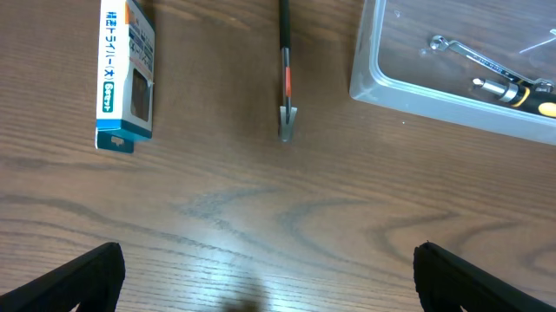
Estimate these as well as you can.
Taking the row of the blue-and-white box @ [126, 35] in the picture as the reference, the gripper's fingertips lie below it.
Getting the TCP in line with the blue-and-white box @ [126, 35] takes 137 mm left and 59 mm up.
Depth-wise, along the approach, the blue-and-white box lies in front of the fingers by 201 mm.
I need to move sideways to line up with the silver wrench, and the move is 202 mm right.
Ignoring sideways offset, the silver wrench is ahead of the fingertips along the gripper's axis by 311 mm.
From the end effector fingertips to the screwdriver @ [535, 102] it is 410 mm.
